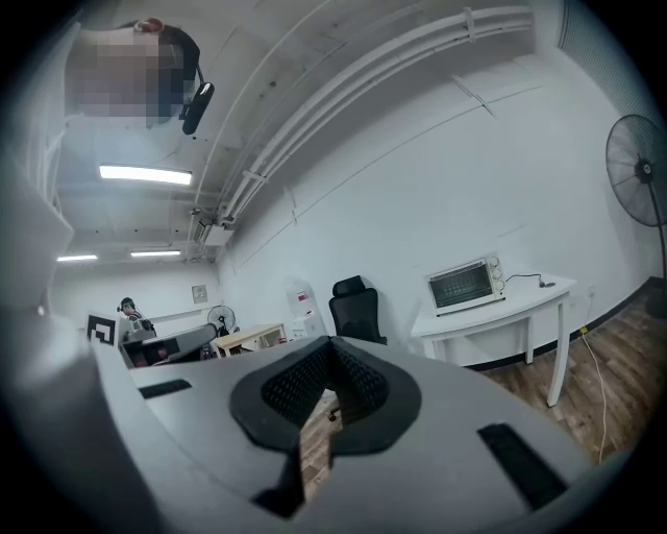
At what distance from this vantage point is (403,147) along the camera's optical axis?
1166 millimetres

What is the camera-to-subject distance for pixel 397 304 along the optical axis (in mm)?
1319

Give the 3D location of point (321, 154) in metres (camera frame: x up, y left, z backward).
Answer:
(1.310, 0.165, -1.717)

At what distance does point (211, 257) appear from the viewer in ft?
13.946

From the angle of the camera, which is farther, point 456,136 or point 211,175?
point 211,175

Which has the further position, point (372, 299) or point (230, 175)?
point (230, 175)

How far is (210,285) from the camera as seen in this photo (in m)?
4.167

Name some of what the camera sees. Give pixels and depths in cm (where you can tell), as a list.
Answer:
- fan [641, 172]
- oven [463, 284]: 67.3 cm

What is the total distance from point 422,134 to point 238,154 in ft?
8.561

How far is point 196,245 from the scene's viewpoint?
11.293ft

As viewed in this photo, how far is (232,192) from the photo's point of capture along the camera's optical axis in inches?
95.94

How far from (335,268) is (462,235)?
122.1 cm

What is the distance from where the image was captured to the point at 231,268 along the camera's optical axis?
11.659 feet

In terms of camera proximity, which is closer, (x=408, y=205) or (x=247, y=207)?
(x=408, y=205)

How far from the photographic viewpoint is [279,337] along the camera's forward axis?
7.551 ft

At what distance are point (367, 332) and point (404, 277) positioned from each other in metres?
0.577

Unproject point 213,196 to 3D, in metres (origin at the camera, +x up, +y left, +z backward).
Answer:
(1.207, 2.273, -2.380)

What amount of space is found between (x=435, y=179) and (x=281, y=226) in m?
1.963
